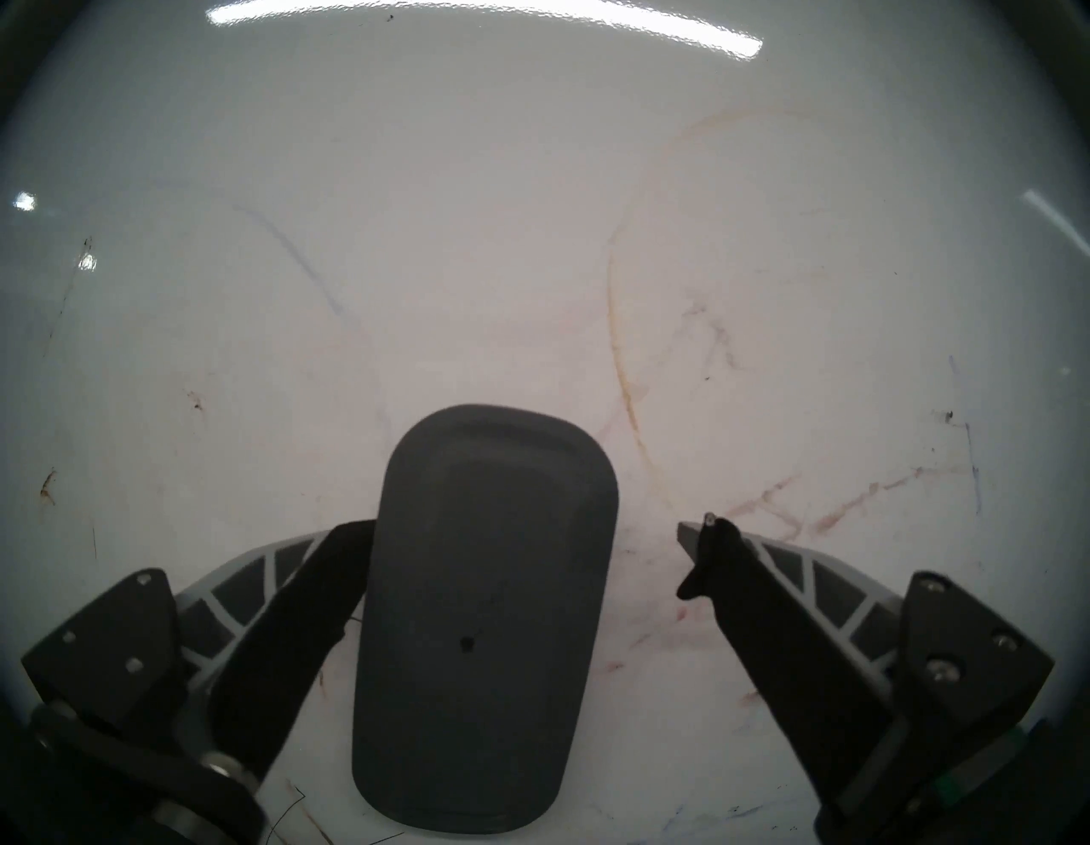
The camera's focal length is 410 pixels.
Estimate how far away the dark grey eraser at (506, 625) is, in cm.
10.2
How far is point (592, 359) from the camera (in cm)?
12.5
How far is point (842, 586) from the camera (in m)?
0.067
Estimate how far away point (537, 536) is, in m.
0.098
